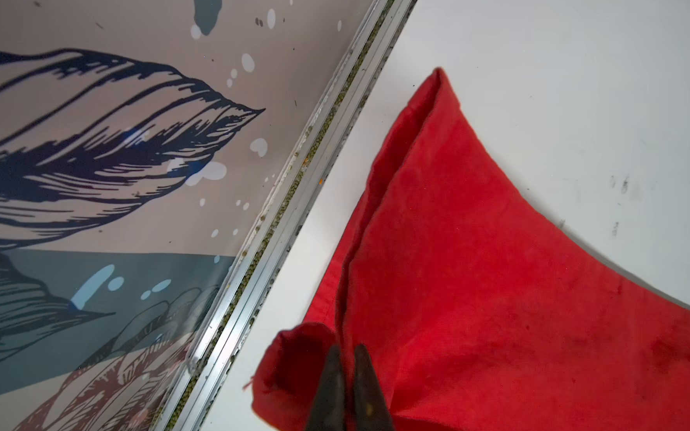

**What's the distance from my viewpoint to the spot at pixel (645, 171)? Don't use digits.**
twenty-two centimetres

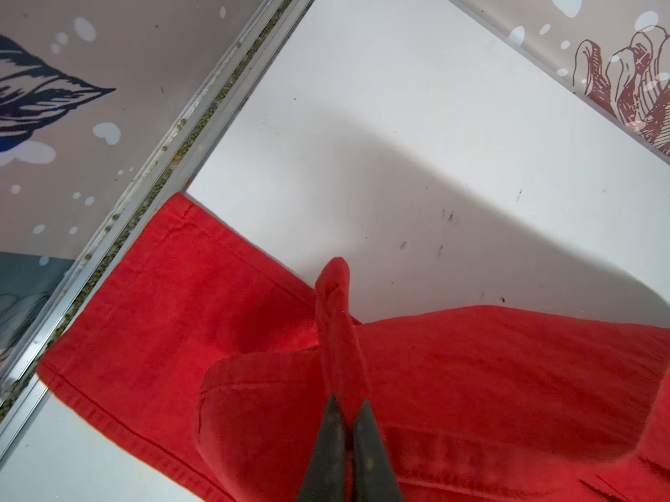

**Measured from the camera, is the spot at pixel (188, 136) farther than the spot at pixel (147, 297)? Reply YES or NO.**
YES

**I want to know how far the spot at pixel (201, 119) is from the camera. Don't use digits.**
thirty-two centimetres

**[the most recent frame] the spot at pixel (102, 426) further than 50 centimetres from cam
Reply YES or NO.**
NO

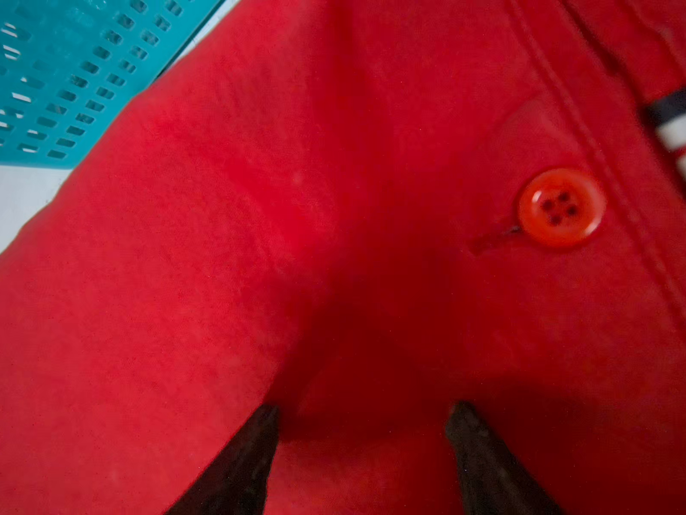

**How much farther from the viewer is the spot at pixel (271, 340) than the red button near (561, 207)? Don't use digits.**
three centimetres

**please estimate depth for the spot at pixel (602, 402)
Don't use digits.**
eight centimetres

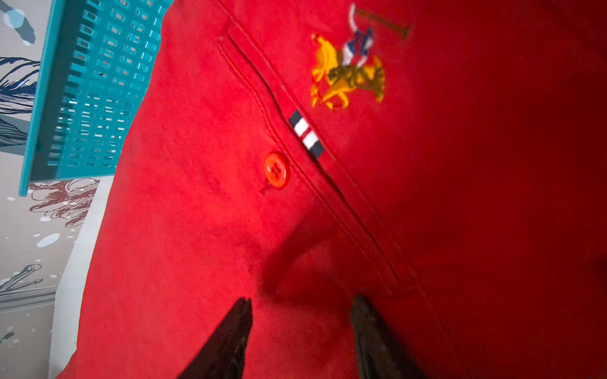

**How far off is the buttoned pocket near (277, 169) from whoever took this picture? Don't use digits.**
ten centimetres

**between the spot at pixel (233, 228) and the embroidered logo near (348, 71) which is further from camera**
the spot at pixel (233, 228)

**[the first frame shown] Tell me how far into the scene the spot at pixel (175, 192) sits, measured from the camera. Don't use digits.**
twenty centimetres

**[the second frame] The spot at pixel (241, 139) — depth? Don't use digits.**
twenty-seven centimetres

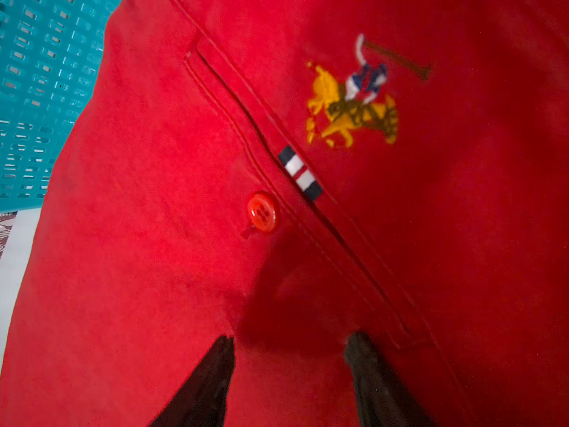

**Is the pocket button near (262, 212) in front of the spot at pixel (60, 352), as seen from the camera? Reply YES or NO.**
YES

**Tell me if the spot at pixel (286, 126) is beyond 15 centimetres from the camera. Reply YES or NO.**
NO

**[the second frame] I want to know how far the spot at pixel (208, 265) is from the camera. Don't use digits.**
twenty-six centimetres

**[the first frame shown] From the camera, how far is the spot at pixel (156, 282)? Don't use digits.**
twenty-two centimetres

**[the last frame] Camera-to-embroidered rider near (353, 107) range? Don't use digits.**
eight centimetres

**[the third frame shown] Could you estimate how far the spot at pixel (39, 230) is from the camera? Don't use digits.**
thirteen centimetres

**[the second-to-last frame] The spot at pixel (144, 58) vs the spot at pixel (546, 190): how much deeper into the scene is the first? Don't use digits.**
fifteen centimetres

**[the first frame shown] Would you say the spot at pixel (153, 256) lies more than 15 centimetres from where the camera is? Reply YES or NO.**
YES

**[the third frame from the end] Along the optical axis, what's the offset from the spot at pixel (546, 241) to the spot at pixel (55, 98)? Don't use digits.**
nine centimetres

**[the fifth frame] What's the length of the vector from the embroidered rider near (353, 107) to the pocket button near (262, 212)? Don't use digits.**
five centimetres

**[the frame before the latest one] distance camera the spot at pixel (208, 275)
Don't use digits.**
thirteen centimetres

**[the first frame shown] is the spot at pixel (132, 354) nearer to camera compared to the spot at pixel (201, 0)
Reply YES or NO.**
NO

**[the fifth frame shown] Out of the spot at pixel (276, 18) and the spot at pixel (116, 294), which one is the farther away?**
the spot at pixel (116, 294)

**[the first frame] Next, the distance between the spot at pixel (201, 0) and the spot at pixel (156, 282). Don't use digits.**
twenty centimetres

